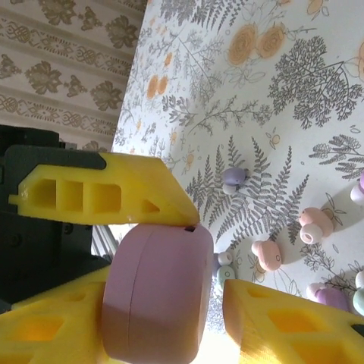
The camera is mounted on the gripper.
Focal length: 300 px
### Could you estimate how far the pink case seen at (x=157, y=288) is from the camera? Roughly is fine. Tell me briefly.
It's roughly 8 centimetres from the lens.

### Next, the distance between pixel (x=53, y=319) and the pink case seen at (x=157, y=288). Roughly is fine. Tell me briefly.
Around 3 centimetres.

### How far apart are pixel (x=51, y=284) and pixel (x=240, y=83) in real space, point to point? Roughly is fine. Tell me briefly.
Approximately 24 centimetres.

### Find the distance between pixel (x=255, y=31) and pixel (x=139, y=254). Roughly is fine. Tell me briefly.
Straight line: 27 centimetres.

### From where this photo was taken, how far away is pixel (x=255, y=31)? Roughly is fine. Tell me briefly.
Maybe 28 centimetres.

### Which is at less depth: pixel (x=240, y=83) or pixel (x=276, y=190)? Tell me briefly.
I'd say pixel (x=276, y=190).

